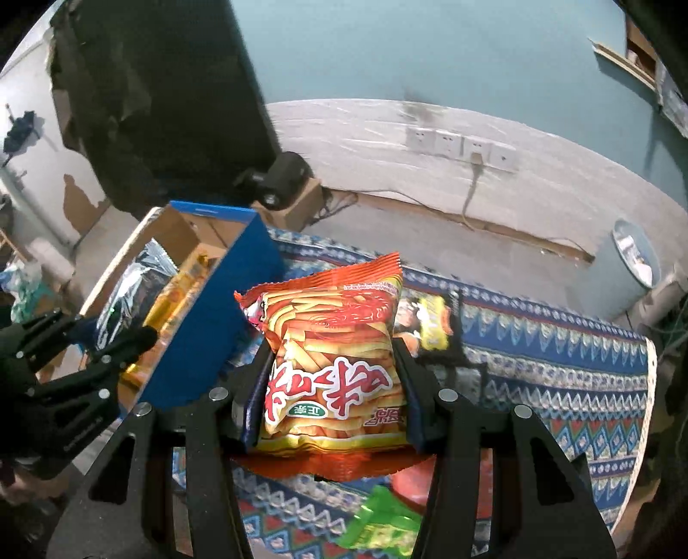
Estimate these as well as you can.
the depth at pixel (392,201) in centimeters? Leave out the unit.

94.9

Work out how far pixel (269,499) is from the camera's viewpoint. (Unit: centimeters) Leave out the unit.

21.4

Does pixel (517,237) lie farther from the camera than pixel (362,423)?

Yes.

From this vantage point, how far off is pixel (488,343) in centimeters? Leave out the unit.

28.1

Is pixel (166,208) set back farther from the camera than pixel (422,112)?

No.

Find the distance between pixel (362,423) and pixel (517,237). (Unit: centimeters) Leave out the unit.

96.7

